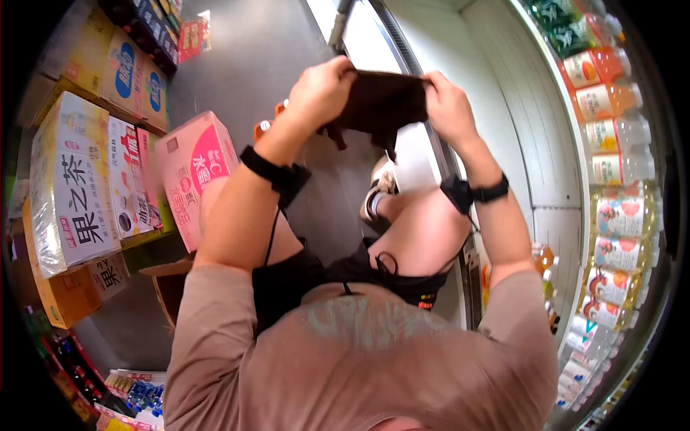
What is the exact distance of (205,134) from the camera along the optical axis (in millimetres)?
573

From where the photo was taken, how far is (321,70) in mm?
252

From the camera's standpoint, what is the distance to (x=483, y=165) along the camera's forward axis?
0.852ft

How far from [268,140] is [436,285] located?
46.7 centimetres

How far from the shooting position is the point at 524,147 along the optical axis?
25.83 inches

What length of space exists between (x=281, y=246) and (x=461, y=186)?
12.89 inches

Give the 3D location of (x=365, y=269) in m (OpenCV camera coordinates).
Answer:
(0.052, 0.149, 0.496)

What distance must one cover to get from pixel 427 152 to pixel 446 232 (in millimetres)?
244

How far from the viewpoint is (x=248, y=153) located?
0.259m

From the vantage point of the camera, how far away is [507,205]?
0.870 feet

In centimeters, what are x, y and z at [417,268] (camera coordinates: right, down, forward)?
(15.6, 13.2, 43.4)

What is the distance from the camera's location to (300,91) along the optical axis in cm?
25.6

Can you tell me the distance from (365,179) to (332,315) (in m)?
0.690

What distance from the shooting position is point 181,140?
0.555 m

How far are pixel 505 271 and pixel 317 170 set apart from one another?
76.1 centimetres

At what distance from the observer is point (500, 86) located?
2.051 feet

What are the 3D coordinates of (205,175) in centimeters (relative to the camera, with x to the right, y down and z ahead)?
(-42.8, -9.4, 58.6)

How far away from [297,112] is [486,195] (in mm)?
287
